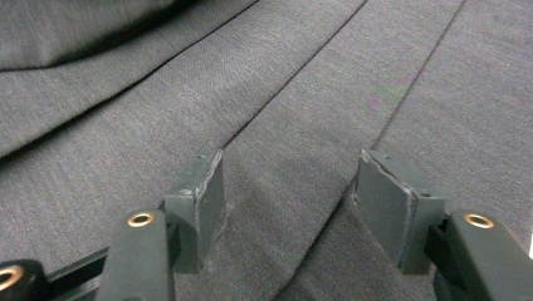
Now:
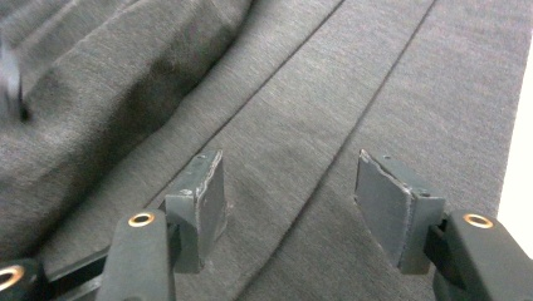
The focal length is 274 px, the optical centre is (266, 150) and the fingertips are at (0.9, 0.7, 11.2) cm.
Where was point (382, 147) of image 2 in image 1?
[408, 159]
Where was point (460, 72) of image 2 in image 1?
[489, 82]
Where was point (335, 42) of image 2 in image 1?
[357, 45]
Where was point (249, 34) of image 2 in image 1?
[268, 33]
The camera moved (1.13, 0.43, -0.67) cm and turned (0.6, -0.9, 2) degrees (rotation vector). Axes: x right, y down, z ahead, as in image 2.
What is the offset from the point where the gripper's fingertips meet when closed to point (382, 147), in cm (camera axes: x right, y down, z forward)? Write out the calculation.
Match in image 1: (408, 159)
Lens distortion: small
Without the rotation = (408, 159) rotated by (-0.6, 0.9, -2) degrees = (414, 157)
Parallax in x = 414 − 382 = 32 px
Pixels from centre = 414 − 266 = 148 px
Depth = (focal length × move right − pixels from centre × move ahead) ÷ parallax = (274 × 1.13 − 148 × (-0.67)) ÷ 32 = (309.62 − (-99.16)) ÷ 32 = 408.78 ÷ 32 = 12.8 cm
Right of the camera = (x − centre x) × depth ÷ focal length = (382 − 266) × 12.8 ÷ 274 = 5.4 cm
Down from the camera = (y − centre y) × depth ÷ focal length = (147 − 150) × 12.8 ÷ 274 = -0.1 cm
Offset = (right, down, depth) − fingertips = (5.4, -0.1, 12.8) − (0.9, 0.7, 11.2) = (4.5, -0.8, 1.6) cm
Between the fingers? no
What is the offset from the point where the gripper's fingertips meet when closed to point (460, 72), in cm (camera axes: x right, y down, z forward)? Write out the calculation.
Match in image 1: (489, 82)
Lens distortion: small
Without the rotation = (489, 82) rotated by (-0.6, 0.9, -2) degrees = (493, 76)
Parallax in x = 493 − 460 = 33 px
Pixels from centre = 493 − 266 = 227 px
Depth = (focal length × move right − pixels from centre × move ahead) ÷ parallax = (274 × 1.13 − 227 × (-0.67)) ÷ 33 = (309.62 − (-152.09)) ÷ 33 = 461.71 ÷ 33 = 14.0 cm
Right of the camera ≈ 10.1 cm
Down from the camera ≈ -4.0 cm
Offset = (right, down, depth) − fingertips = (10.1, -4.0, 14.0) − (0.9, 0.7, 11.2) = (9.2, -4.7, 2.8) cm
Between the fingers? no
